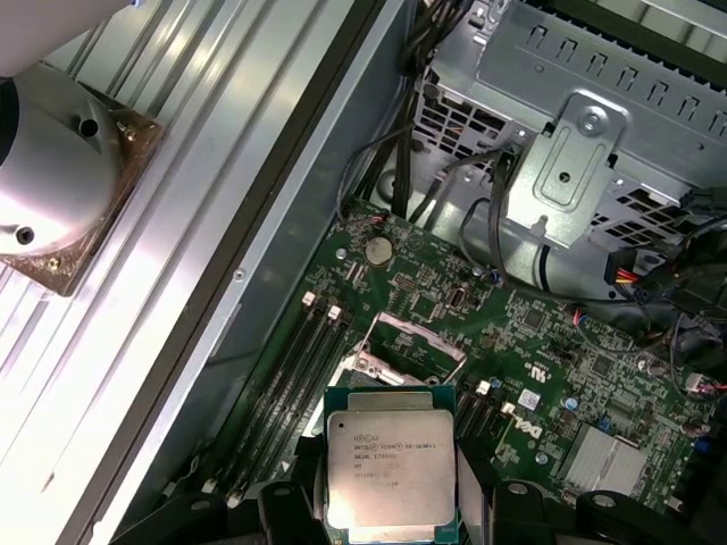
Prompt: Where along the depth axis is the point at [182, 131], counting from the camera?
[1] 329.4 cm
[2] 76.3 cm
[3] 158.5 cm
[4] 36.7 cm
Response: [4]

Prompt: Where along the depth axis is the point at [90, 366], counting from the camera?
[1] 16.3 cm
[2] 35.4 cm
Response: [2]

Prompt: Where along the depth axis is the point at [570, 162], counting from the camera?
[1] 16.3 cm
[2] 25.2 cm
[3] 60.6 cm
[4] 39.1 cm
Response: [2]

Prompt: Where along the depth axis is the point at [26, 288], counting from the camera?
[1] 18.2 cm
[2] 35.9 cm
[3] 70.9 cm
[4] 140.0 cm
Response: [2]

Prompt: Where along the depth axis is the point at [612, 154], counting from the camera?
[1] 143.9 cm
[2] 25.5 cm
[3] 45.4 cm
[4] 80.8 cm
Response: [2]

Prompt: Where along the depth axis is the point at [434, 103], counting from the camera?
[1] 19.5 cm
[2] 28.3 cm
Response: [2]

